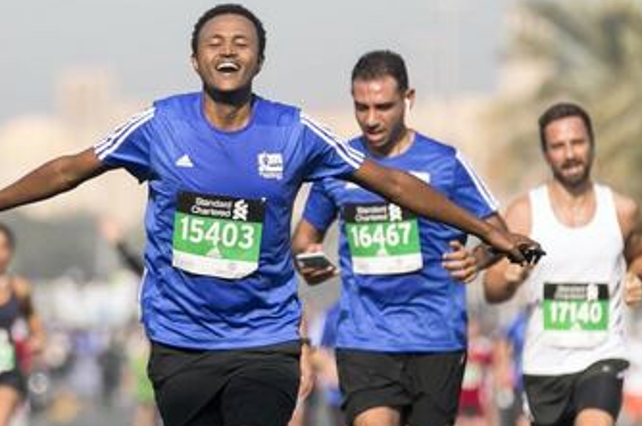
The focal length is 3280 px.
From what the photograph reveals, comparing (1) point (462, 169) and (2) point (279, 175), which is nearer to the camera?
(2) point (279, 175)

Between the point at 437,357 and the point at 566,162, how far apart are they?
1285mm

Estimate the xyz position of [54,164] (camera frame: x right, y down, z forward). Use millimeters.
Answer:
(-820, -151, 10099)

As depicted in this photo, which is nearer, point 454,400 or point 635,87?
point 454,400

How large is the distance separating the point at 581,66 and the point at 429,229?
49.3m

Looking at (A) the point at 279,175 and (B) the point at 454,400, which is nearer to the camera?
(A) the point at 279,175

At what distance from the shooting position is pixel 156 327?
10.3 metres

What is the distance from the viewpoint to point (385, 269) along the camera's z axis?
40.1 ft

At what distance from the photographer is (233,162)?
33.3 feet

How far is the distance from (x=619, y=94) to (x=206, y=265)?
45.3m

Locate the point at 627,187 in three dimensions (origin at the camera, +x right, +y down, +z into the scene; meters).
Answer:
(5.21, -0.44, 55.83)

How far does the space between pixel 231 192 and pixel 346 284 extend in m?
2.19

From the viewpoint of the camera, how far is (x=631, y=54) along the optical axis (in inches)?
2222

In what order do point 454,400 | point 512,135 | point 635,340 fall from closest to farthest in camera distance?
point 454,400, point 635,340, point 512,135

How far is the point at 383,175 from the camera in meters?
10.3

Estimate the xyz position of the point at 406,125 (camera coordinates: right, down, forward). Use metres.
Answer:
(0.32, -0.33, 12.42)

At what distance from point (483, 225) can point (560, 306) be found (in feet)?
9.80

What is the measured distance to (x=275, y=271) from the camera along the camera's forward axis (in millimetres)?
10255

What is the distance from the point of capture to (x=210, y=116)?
10.2m

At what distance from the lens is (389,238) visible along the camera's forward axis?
40.2 feet

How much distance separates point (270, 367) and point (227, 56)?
3.26ft

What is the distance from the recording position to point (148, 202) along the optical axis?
10415 mm

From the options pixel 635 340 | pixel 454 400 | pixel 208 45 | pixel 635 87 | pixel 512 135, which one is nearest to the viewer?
pixel 208 45
